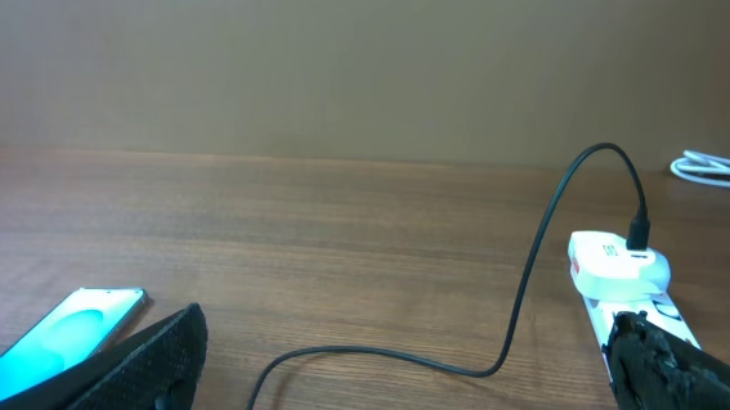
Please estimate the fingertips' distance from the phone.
Measured from the fingertips, the phone is 36.2 centimetres away.
